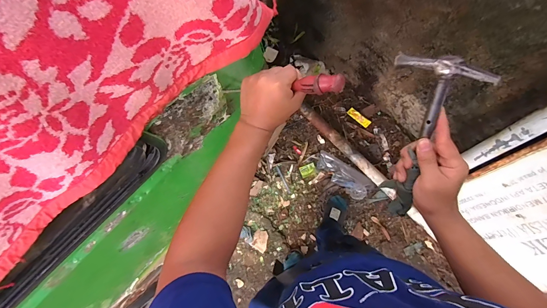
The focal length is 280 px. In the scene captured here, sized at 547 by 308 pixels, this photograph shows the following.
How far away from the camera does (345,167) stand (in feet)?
4.401

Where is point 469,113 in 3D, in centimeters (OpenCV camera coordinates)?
(69.8, -14.2, 100.2)

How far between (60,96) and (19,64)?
4.6 centimetres

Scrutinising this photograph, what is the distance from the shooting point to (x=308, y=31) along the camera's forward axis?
1398mm

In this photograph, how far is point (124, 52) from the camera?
1.055ft

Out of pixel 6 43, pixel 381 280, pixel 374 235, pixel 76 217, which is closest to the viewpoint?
pixel 6 43

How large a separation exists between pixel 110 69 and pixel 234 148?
0.173 meters

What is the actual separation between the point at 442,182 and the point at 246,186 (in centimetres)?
25.6

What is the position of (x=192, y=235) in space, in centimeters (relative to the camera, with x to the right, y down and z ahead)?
(-9.8, 9.9, 34.2)

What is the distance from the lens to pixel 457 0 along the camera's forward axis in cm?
76.0

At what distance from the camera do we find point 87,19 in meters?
0.277

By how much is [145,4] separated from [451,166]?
0.408m

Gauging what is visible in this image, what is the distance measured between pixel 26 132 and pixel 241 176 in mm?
238

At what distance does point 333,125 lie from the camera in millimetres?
1428

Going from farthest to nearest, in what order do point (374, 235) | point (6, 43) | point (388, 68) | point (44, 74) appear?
1. point (374, 235)
2. point (388, 68)
3. point (44, 74)
4. point (6, 43)

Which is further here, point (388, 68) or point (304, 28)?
point (304, 28)

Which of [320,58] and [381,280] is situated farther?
[320,58]

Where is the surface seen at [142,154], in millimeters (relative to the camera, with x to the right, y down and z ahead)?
(-226, 0, 487)

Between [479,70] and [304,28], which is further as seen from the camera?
[304,28]

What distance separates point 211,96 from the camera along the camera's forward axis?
0.483m

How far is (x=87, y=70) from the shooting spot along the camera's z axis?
304 millimetres

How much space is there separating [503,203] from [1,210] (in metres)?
1.262

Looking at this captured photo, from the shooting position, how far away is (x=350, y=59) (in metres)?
1.295
